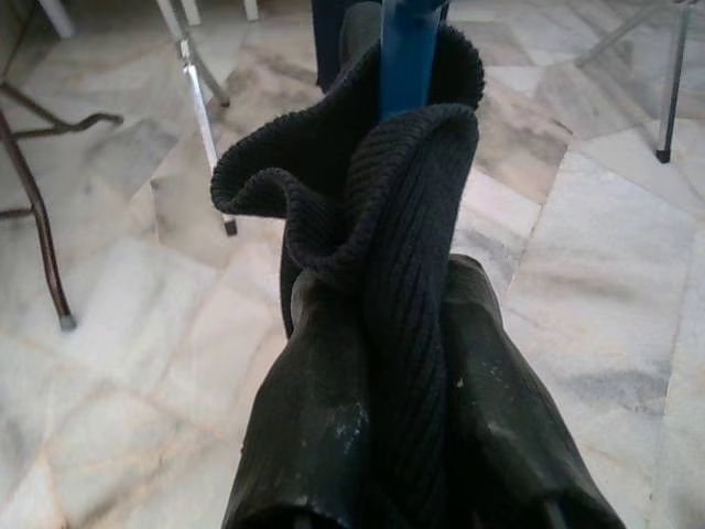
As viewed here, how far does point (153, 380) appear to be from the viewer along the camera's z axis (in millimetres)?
792

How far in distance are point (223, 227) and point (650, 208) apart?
963 millimetres

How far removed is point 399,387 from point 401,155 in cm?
3.2

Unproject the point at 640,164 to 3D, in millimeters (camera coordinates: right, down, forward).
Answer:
(699, -254, 1085)

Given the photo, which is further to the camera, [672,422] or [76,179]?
[76,179]

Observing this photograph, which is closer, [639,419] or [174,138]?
[639,419]

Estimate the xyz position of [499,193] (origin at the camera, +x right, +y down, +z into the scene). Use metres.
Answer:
(0.335, -0.173, 1.032)

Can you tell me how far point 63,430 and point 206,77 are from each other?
0.763 metres

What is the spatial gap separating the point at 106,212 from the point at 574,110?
3.960 feet

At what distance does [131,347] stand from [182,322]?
99 mm

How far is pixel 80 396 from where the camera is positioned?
777 mm

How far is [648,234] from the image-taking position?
971 millimetres

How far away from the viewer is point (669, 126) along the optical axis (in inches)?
41.54

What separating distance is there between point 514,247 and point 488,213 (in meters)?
0.102

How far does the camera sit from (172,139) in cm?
112.3

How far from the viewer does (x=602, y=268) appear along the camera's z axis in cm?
92.4

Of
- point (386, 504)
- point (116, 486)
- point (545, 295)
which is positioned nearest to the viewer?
point (386, 504)

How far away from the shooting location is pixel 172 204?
39.46 inches

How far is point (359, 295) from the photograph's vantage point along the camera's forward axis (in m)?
0.068

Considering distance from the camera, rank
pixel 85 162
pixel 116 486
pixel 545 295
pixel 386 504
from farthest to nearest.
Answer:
pixel 85 162, pixel 545 295, pixel 116 486, pixel 386 504

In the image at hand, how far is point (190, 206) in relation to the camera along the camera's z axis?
100.1 centimetres

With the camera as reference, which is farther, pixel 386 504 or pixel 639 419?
pixel 639 419

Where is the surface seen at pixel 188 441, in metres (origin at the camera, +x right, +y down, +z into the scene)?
(-0.279, 0.290, 0.741)
